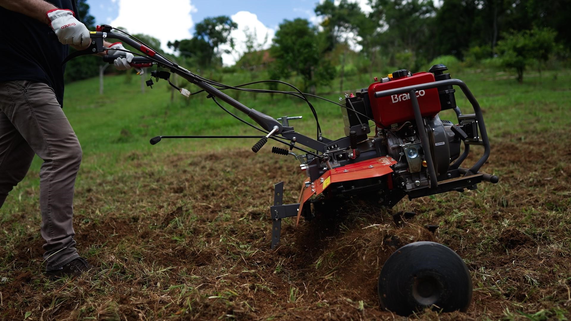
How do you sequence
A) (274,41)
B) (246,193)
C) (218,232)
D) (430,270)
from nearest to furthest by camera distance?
(430,270)
(218,232)
(246,193)
(274,41)

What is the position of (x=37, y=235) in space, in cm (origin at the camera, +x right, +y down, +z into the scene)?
(-228, 69, 390)

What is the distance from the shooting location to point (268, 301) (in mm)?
2605

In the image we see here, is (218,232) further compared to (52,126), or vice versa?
(218,232)

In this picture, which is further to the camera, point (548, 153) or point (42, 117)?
point (548, 153)

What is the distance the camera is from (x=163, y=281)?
9.59 ft

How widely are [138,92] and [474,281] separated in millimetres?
28795

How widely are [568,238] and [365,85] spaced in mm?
16779

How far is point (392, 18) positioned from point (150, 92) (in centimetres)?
3670

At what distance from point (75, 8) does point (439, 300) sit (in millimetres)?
3408

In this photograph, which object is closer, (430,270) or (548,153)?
(430,270)

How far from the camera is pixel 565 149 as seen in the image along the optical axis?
5805mm

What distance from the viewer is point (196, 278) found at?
2.85m

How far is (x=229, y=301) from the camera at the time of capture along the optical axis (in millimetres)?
2416

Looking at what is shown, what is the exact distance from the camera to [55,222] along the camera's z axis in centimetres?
294

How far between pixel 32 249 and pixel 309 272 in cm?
236

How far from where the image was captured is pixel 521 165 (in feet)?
17.7

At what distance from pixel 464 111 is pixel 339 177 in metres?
9.17

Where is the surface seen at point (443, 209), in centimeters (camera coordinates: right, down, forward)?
(153, 47, 410)

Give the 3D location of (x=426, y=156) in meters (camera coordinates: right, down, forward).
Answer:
(0.94, -0.03, 2.82)

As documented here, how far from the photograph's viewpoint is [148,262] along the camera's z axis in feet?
11.0

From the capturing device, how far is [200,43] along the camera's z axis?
43.0 m

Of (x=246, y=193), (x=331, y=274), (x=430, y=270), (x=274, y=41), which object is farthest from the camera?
(x=274, y=41)
